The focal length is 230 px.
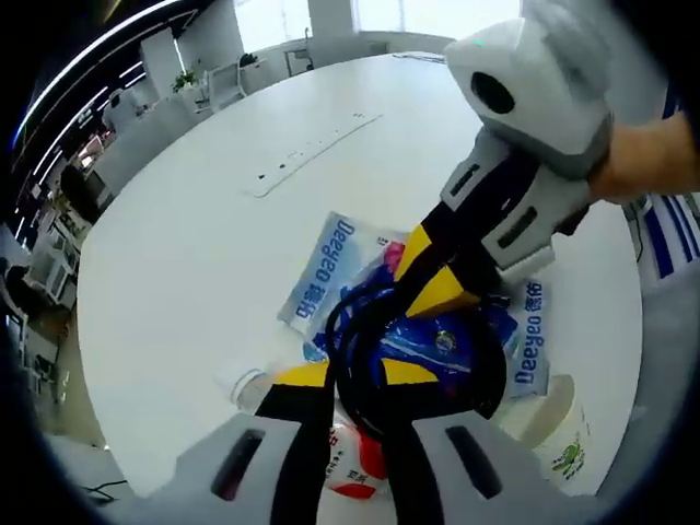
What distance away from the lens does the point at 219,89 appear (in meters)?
1.400

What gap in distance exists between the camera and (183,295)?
197mm

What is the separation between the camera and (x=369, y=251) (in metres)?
0.193

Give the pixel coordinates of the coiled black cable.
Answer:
(366, 361)

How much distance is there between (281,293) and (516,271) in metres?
0.176

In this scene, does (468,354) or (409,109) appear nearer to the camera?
(468,354)

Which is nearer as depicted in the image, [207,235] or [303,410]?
[303,410]

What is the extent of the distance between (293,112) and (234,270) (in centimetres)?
40.9

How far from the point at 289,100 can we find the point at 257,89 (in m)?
2.718

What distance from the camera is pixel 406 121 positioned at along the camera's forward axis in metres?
0.356

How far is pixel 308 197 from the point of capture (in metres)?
0.256

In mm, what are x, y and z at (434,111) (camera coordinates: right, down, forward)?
(162, -310, 388)

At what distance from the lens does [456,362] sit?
0.125 m

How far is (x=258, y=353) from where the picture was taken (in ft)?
0.537

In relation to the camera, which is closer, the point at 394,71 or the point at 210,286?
the point at 210,286

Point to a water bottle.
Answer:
(247,386)

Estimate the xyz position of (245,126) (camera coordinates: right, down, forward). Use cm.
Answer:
(-25.8, -31.0, 42.5)

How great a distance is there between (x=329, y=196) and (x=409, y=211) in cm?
9.1

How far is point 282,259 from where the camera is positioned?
21.2cm
